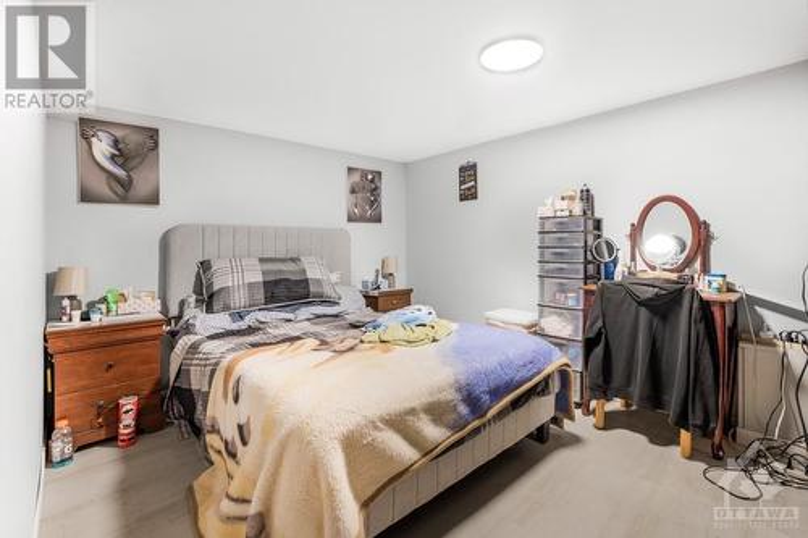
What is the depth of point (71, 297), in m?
2.396
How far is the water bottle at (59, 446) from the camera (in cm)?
212.5
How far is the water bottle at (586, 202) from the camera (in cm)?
311.1
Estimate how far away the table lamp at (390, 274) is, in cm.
426.6
